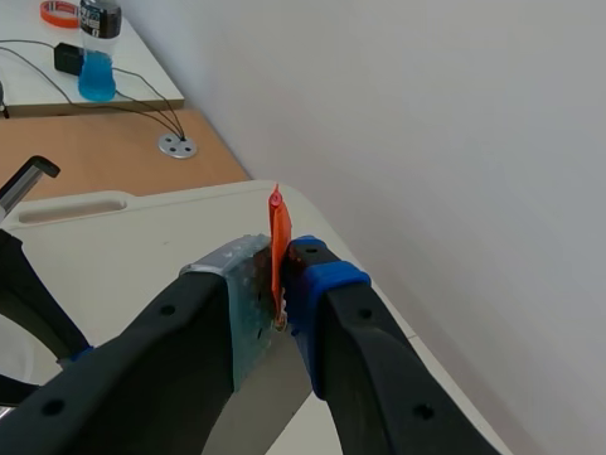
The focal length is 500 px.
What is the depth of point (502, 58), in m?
0.54
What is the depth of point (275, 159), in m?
0.90
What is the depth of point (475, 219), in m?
0.61
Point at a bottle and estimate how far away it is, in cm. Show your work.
Pixel: (101, 14)
Endpoints: (81, 38), (116, 39)
Span in the image = sqrt((116 - 81)^2 + (39 - 38)^2) = 35 px
Real span: about 6.3 cm
Distance from the camera = focal length * real span / span in the image = 500 * 6.3 / 35 = 90.0 cm
